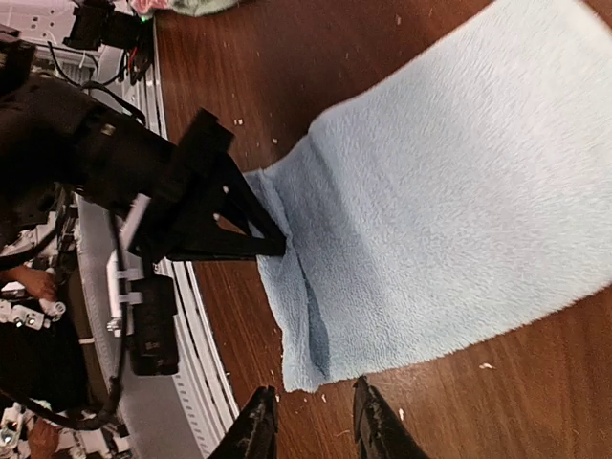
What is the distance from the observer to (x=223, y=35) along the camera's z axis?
0.982 ft

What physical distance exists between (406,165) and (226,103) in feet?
0.645

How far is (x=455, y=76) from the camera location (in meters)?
0.158

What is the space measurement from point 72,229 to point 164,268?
0.584 meters

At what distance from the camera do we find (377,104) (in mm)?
191

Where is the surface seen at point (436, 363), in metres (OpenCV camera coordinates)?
(0.077, 0.083, 0.176)

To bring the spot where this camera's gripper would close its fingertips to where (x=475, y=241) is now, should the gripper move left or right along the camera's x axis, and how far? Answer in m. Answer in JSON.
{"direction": "right", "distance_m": 0.085}

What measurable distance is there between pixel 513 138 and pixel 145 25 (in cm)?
55.4

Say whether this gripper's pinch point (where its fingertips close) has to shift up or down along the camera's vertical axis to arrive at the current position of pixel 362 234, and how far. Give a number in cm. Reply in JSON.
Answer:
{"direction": "up", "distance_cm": 5.0}

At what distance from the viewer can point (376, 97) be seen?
0.630 feet

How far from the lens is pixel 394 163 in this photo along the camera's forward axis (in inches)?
7.27

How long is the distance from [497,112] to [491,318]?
0.363 ft

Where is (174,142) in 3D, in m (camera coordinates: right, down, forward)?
(-0.162, -0.102, 0.354)

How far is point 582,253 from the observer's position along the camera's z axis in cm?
11.9

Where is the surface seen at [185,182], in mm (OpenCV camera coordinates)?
(-64, -23, 156)

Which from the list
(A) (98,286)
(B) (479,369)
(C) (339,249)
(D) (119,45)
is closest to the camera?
(B) (479,369)

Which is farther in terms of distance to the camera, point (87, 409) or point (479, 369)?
point (87, 409)

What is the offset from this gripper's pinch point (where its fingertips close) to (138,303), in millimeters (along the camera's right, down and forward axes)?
(-85, -18, 46)

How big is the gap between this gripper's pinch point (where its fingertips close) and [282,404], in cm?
19.4

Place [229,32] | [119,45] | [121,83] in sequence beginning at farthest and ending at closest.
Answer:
[121,83] > [119,45] > [229,32]

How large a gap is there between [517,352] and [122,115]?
0.262m

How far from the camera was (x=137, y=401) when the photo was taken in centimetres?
48.3

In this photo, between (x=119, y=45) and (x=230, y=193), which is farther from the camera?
(x=119, y=45)

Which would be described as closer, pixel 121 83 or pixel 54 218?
pixel 121 83

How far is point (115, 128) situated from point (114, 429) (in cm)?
75.3

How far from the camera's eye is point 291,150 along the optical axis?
23.9 cm

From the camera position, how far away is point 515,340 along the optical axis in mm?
148
